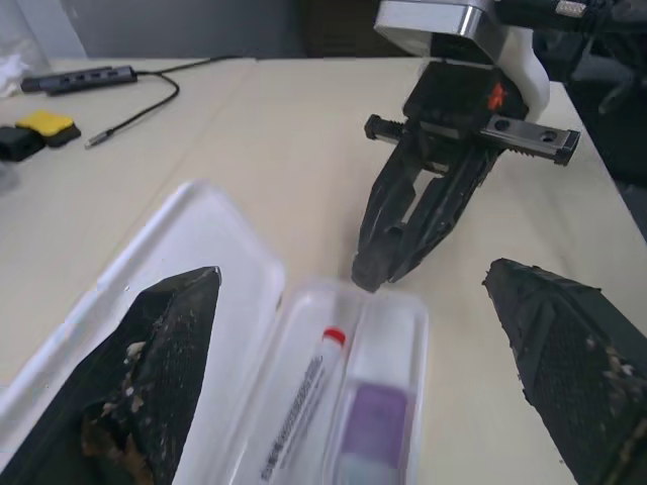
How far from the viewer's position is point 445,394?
0.692 feet

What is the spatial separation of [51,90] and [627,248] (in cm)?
68.3

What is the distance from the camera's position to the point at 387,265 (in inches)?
7.19

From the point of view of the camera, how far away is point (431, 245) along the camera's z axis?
178mm

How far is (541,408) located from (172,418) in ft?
0.234

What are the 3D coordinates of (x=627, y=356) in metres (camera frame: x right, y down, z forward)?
(0.046, 0.017, 0.060)

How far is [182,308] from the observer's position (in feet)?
0.256

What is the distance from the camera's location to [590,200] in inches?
12.36

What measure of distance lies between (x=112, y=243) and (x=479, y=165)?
282 millimetres

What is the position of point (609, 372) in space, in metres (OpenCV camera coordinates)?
(0.045, 0.020, 0.062)

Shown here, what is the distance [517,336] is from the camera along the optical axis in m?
0.088

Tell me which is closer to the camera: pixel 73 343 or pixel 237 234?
pixel 73 343

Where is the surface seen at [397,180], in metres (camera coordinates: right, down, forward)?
(0.036, -0.031, 0.193)

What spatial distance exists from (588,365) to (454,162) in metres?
0.130

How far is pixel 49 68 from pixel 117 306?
0.630 metres

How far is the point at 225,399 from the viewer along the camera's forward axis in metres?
0.206

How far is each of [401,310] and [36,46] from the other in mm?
674

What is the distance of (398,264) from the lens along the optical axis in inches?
7.04

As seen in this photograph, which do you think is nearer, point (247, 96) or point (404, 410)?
point (404, 410)

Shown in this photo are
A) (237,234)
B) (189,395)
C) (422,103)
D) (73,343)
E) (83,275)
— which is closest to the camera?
(189,395)

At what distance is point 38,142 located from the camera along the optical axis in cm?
43.9

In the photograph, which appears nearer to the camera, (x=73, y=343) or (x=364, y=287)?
(x=73, y=343)

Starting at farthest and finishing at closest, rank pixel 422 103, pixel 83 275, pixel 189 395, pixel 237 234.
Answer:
pixel 83 275 → pixel 237 234 → pixel 422 103 → pixel 189 395
